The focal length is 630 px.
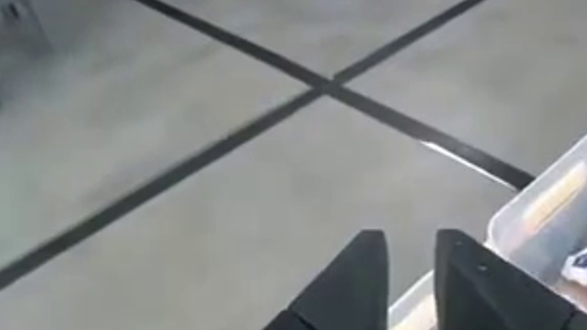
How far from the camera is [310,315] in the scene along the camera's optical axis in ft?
0.241

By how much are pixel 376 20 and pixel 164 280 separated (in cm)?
144.3

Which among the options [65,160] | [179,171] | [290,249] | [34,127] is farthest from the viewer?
[34,127]

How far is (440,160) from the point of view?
183.4cm

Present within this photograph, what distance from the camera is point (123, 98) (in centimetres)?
245.1

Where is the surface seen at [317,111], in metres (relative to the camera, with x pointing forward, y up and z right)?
(2.148, 0.182, 0.087)

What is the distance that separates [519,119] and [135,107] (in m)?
1.371

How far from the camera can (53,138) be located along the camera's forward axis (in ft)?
7.596

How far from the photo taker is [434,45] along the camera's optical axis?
233.9 cm

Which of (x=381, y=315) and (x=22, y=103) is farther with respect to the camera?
(x=22, y=103)

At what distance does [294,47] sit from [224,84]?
1.077ft

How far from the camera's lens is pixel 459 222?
1618 millimetres

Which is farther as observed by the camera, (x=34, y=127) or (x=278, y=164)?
(x=34, y=127)

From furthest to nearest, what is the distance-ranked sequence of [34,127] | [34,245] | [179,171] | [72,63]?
[72,63] → [34,127] → [179,171] → [34,245]

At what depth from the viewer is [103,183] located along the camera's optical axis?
2044 millimetres

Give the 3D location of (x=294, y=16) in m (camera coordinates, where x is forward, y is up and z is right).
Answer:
(2.742, 0.646, 0.010)

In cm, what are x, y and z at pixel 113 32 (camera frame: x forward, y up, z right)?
(296.6, 61.1, -81.5)

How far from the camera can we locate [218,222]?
180.3 centimetres

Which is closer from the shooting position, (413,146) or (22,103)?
(413,146)

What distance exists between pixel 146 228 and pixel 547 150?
1.173 meters

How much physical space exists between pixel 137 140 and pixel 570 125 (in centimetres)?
141.3

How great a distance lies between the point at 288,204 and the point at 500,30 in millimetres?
1157

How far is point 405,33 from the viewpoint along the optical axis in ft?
8.011
